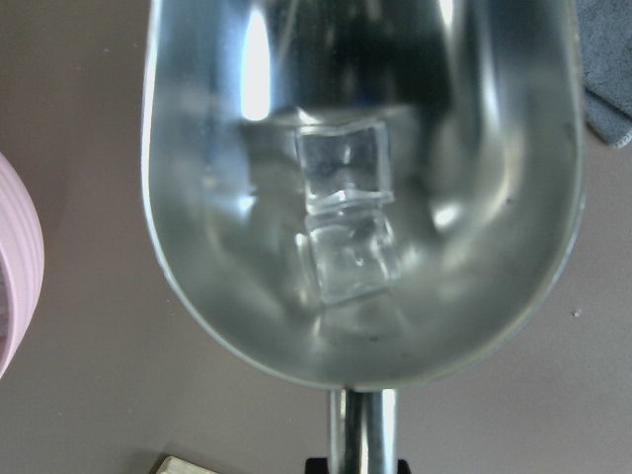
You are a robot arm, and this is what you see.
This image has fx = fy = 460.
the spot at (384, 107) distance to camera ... 117 millimetres.
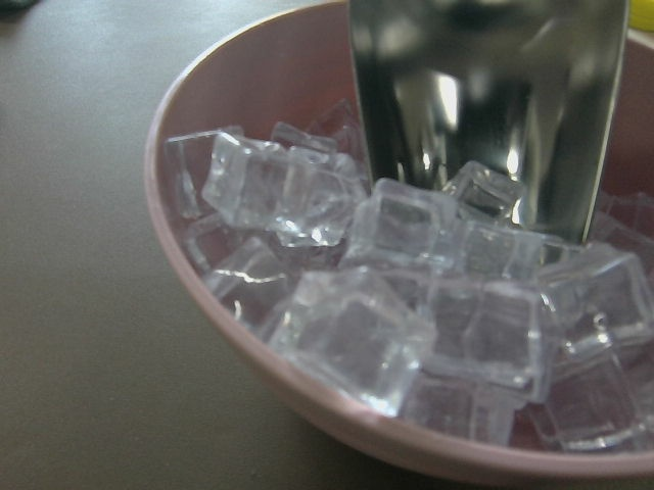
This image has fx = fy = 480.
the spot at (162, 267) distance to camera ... 227 millimetres.
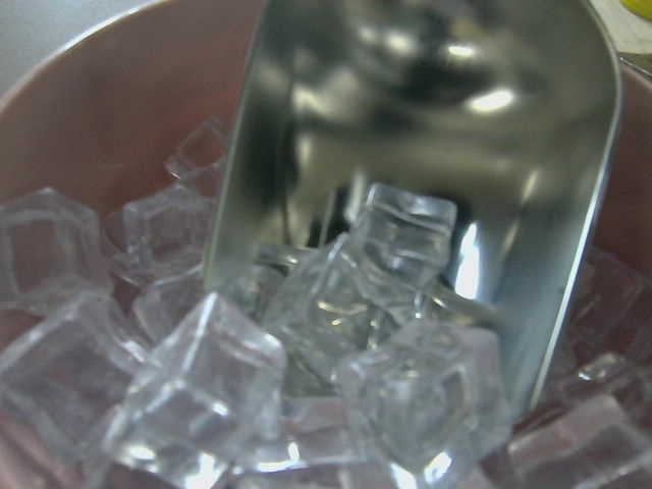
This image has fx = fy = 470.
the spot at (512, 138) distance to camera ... 162 millimetres.
